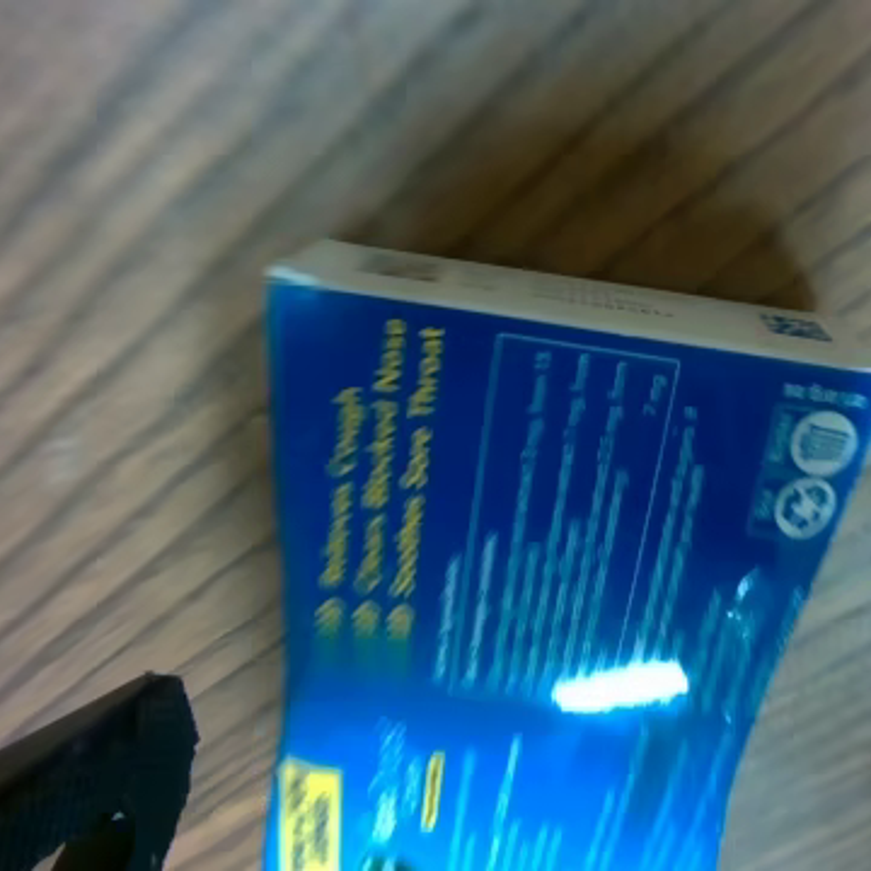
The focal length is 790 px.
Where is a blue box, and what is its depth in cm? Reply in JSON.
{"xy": [569, 448], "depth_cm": 10.4}
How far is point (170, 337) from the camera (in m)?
0.129
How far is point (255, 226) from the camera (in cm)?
12.2
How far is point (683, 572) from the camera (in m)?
0.110
